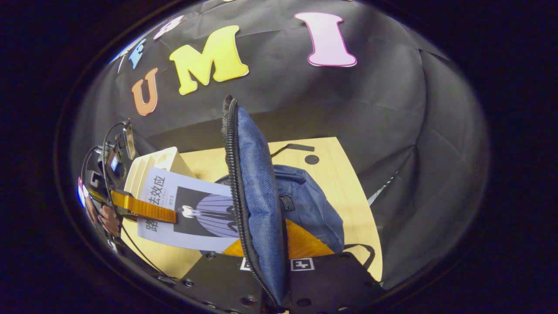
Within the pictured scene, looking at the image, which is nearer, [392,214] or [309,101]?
[309,101]

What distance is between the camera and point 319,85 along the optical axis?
411 millimetres

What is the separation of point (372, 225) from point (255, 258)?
0.36 meters

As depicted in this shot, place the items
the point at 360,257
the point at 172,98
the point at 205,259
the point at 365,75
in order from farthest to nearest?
the point at 172,98 → the point at 365,75 → the point at 360,257 → the point at 205,259

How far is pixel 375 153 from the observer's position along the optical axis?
577mm

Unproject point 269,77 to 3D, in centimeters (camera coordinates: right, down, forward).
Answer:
(-2.5, -37.2, 41.2)

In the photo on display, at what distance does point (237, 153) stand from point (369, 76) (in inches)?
22.85

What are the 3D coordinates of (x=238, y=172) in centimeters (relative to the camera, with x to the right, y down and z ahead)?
(-2.1, 0.1, 7.8)

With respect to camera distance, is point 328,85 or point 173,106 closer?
point 328,85

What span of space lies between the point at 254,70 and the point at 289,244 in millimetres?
561

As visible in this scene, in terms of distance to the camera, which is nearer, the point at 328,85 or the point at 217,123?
the point at 328,85

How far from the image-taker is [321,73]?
14.70 inches

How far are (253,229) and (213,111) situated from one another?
24.31 inches

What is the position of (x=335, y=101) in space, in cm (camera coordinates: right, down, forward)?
(21.7, -29.2, 44.9)

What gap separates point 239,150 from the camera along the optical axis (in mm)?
83

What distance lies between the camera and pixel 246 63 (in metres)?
0.37

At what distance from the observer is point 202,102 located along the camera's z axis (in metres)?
0.50

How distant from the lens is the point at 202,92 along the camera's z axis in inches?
18.43

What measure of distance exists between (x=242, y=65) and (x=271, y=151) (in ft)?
1.37

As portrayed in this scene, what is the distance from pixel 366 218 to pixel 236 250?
357mm

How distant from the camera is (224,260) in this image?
67 millimetres

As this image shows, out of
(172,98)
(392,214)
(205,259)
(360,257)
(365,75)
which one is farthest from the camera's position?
(392,214)

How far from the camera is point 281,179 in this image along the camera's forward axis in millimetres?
417
